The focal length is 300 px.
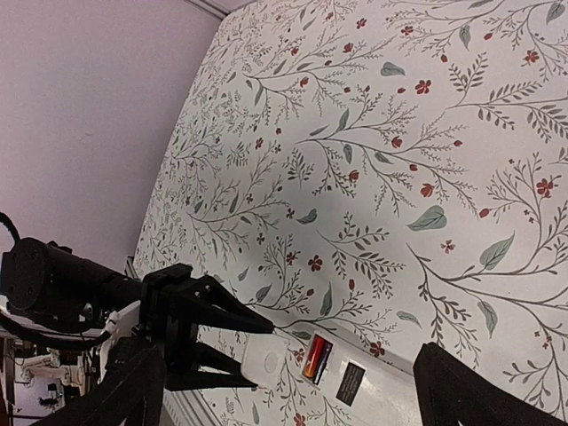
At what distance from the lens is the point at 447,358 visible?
0.076m

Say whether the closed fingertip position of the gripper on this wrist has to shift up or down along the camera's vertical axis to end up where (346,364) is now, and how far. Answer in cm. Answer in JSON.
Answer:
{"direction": "down", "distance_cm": 7.3}

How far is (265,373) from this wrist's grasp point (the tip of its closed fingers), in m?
0.149

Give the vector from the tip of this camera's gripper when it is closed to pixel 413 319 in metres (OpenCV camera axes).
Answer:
(0.098, 0.031, 0.119)

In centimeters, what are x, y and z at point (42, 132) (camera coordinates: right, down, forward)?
(-57.7, -18.8, 54.2)

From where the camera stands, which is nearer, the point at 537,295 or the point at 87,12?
the point at 537,295

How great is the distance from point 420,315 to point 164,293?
0.195m

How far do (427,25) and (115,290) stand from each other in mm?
394

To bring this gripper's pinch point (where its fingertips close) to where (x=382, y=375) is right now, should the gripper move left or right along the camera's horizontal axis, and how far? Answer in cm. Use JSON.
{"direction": "right", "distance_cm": 7.2}

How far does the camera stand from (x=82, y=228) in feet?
2.197

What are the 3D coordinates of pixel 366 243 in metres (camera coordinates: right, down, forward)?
(0.072, 0.028, 0.260)

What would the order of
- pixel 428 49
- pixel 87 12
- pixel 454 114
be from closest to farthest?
pixel 454 114, pixel 428 49, pixel 87 12

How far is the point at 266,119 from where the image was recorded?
414mm

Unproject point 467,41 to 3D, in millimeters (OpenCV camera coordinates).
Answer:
(168, -158, 215)

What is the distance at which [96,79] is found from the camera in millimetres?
587

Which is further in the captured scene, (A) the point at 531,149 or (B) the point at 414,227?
(B) the point at 414,227

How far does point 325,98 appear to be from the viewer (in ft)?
1.104

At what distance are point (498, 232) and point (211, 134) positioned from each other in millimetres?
480

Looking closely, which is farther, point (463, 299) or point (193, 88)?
point (193, 88)

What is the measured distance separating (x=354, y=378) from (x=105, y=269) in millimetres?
245

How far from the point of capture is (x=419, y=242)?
22.4 cm

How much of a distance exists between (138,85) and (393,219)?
0.698m

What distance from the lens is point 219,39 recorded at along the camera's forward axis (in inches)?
25.48

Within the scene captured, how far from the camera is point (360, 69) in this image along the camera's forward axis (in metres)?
0.305

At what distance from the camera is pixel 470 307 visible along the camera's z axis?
18.2 cm

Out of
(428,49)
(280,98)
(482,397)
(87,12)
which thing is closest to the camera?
(482,397)

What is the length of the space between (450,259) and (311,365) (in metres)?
0.152
